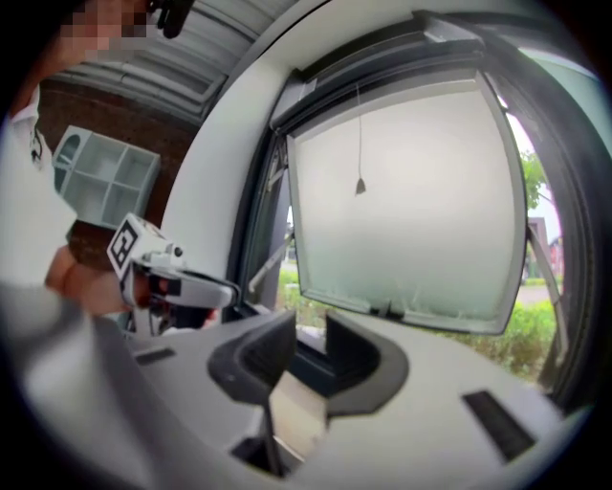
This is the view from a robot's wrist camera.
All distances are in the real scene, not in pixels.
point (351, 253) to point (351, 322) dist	46.1 centimeters.
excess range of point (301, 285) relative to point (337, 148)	17.9 centimeters.
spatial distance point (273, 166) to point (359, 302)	65.0 centimeters.
